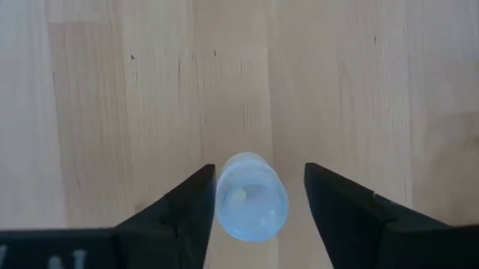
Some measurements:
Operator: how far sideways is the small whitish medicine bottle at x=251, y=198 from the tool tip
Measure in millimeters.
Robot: Around 4 millimetres left.
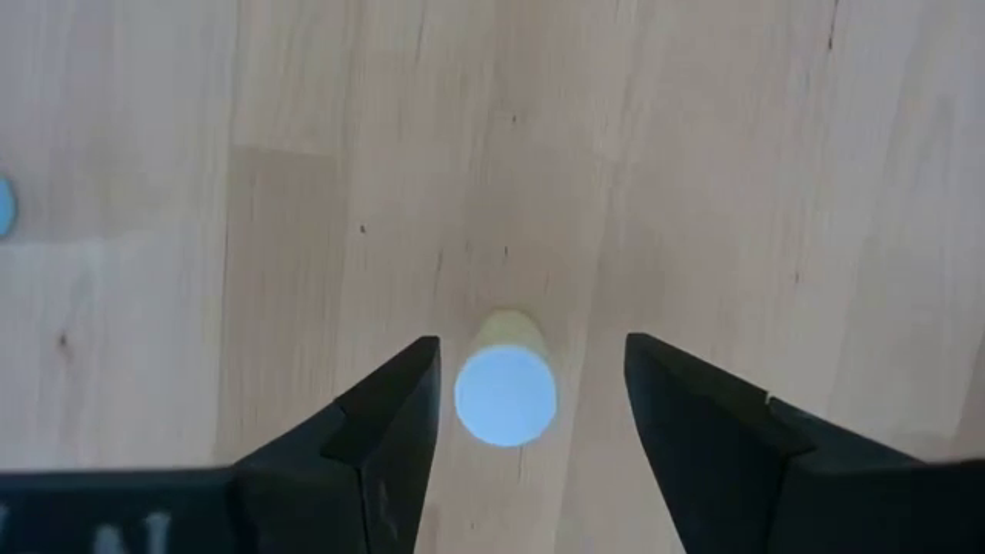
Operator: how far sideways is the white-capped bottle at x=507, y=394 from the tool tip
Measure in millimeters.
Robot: Around 6 millimetres left.
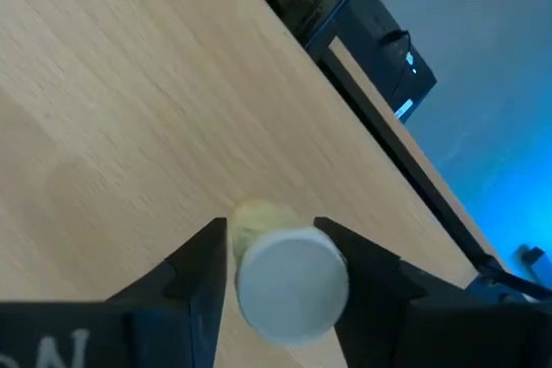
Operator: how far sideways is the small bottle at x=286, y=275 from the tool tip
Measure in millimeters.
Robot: Around 1 millimetre right.
